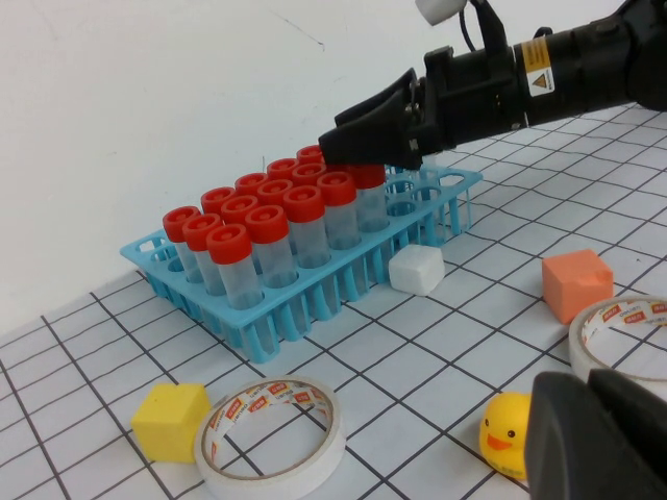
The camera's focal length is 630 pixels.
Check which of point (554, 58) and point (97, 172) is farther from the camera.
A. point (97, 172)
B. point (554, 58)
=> A. point (97, 172)
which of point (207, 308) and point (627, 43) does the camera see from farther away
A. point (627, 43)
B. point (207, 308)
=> B. point (207, 308)
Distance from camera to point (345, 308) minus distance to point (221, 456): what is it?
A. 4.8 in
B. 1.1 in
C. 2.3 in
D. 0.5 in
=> A. 4.8 in
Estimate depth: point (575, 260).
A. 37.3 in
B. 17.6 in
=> B. 17.6 in
